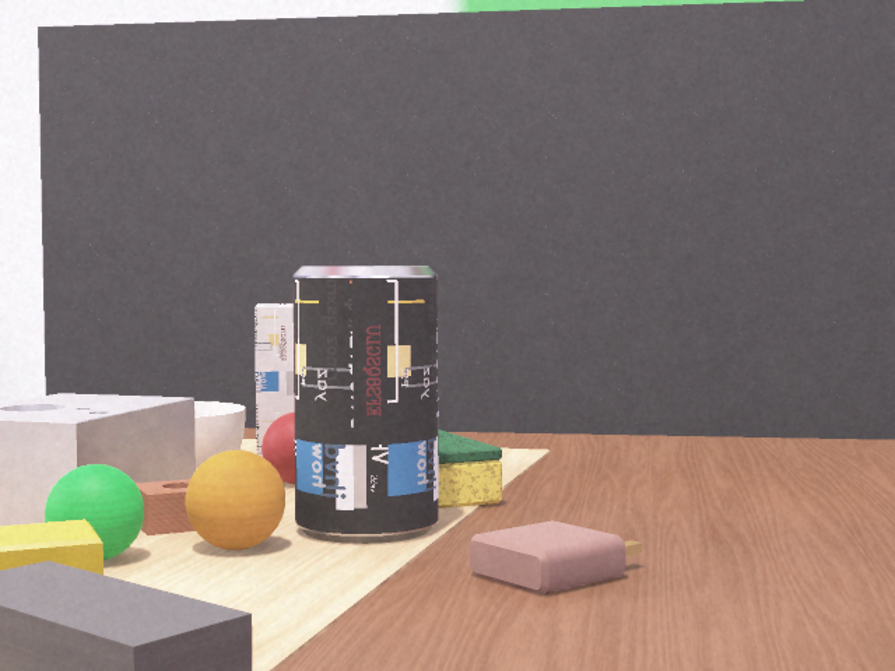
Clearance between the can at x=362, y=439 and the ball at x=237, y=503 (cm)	1.2 cm
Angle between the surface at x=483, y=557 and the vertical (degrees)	0°
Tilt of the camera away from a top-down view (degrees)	87°
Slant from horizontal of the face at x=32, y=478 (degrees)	90°
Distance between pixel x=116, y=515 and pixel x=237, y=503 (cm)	4.9 cm
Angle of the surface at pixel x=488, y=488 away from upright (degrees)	0°
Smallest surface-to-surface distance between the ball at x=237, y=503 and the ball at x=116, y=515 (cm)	1.8 cm
